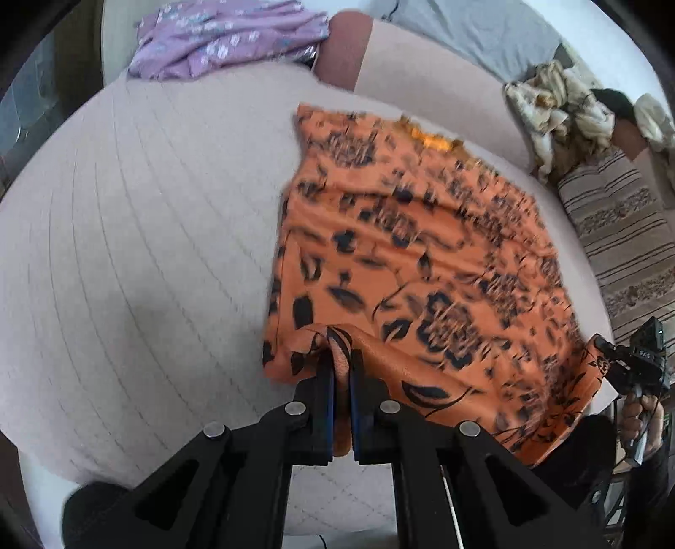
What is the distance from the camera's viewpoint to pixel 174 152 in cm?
22.7

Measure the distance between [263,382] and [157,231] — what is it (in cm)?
15.4

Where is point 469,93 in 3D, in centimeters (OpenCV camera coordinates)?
(34.0, -50.2, 46.1)

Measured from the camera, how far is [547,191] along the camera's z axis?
62.1 cm

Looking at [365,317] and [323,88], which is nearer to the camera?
[365,317]

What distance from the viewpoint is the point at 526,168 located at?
0.605 meters

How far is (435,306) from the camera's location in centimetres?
22.0

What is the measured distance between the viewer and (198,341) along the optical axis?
0.155m

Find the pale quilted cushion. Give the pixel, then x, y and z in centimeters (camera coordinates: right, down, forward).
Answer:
(139, 262), at (-15.8, -2.2, 16.4)

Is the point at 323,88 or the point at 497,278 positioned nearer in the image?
the point at 497,278

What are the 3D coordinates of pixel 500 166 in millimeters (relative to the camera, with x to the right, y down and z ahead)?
(428, -323, 531)

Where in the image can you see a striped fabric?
(625,237)

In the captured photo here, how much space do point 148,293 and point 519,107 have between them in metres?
0.863

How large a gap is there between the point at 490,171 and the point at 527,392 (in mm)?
430

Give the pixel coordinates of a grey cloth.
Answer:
[464, 30]

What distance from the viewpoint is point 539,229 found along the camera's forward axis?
39.0 centimetres

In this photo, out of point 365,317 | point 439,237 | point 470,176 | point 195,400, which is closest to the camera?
point 195,400

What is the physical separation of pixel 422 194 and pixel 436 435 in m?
0.278

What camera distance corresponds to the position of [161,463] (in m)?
0.109

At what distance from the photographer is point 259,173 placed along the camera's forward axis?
9.60 inches

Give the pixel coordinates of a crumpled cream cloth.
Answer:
(557, 110)

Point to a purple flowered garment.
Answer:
[228,39]
